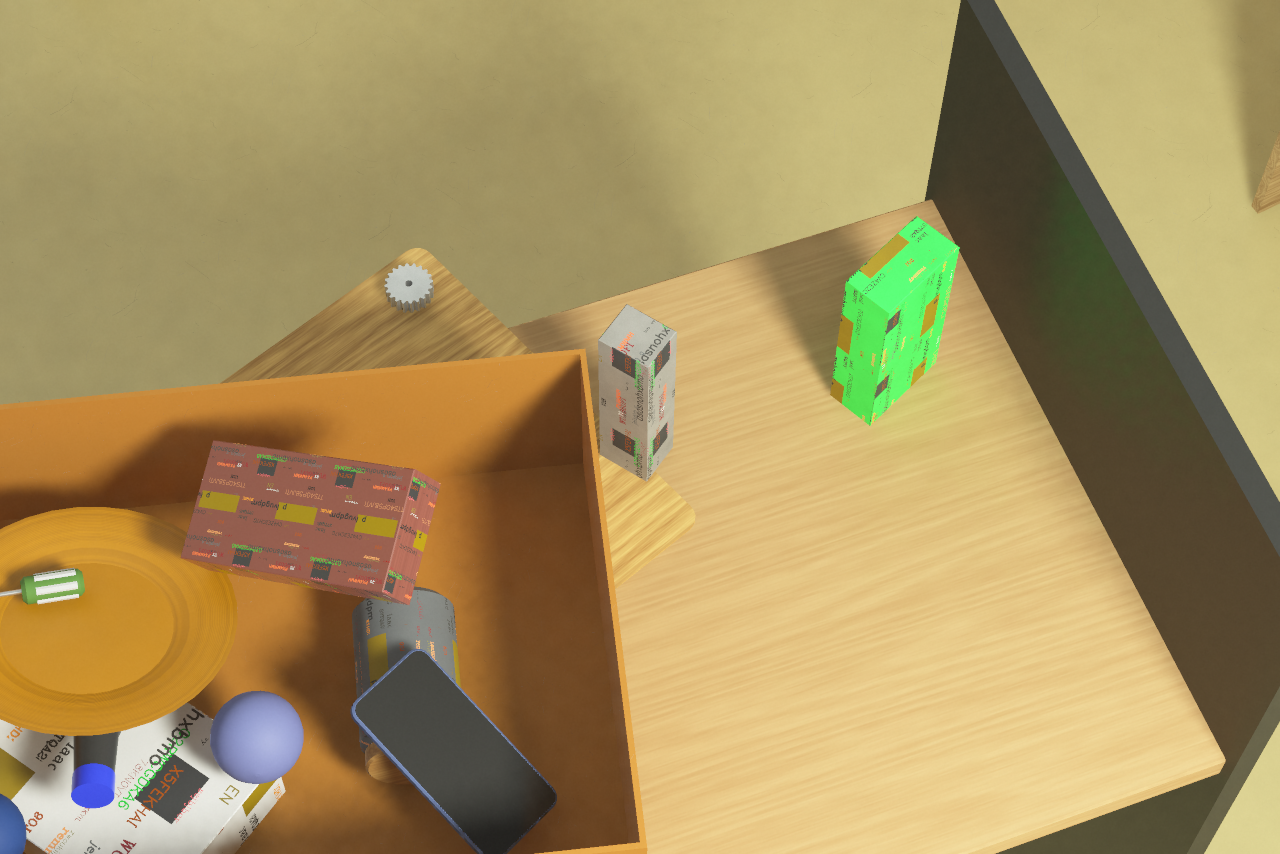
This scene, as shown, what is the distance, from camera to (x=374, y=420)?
6.253 ft

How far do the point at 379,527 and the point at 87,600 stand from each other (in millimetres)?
242

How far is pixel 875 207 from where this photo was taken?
3048 mm

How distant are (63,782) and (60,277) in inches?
51.21

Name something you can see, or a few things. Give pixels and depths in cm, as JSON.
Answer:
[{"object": "gear", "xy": [409, 288], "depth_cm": 207.2}, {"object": "ball", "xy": [256, 737], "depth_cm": 174.8}]

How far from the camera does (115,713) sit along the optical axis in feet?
5.686

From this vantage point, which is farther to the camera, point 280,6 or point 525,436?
point 280,6

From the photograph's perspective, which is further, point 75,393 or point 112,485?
point 75,393

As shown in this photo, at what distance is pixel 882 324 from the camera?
189.9cm

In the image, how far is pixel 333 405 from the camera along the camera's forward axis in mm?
1880

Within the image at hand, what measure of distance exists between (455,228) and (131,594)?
4.171 ft

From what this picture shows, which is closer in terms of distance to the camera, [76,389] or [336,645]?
[336,645]

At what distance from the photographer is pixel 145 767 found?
180.4 centimetres

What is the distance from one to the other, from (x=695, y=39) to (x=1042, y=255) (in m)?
1.327

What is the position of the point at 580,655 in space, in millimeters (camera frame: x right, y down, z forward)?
(-46, 178, 1915)

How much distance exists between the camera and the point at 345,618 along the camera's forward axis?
193.0 centimetres

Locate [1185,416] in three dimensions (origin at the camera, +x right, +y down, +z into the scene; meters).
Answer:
(0.389, -0.007, 1.755)

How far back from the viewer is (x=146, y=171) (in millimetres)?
3069
